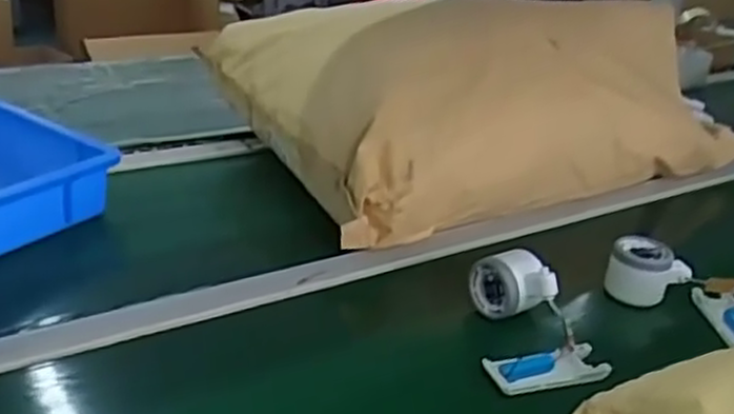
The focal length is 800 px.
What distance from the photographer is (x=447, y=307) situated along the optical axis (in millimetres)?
796

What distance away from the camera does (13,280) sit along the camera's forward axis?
82.8cm

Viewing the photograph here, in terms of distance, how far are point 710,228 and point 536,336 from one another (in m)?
0.878

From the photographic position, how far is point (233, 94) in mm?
1035

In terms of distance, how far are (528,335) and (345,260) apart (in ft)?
0.665

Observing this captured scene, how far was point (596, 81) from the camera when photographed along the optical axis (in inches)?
37.73

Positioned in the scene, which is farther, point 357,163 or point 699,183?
point 699,183

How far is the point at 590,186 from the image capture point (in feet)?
3.109

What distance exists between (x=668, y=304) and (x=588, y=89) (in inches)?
11.18

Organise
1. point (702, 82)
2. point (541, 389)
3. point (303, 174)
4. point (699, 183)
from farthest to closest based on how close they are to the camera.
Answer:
point (702, 82) > point (699, 183) > point (303, 174) > point (541, 389)

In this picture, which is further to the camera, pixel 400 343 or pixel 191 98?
pixel 191 98

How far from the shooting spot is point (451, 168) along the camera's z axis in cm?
82.3

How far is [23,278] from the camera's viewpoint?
836mm

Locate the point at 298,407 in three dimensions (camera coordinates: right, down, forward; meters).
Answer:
(-0.070, 0.203, 0.808)

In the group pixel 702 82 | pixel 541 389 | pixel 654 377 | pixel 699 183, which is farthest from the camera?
pixel 702 82

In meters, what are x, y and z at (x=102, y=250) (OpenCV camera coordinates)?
(-0.297, 0.049, 0.898)

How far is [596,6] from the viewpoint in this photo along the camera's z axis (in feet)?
3.328

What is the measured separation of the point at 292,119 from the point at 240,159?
0.197 meters

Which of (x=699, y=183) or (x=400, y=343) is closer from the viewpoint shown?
(x=400, y=343)

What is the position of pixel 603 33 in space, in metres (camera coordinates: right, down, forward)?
(0.296, -0.217, 1.003)

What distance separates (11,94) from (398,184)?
742mm

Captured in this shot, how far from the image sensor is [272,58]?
100.6 cm

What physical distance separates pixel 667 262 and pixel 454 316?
212 mm
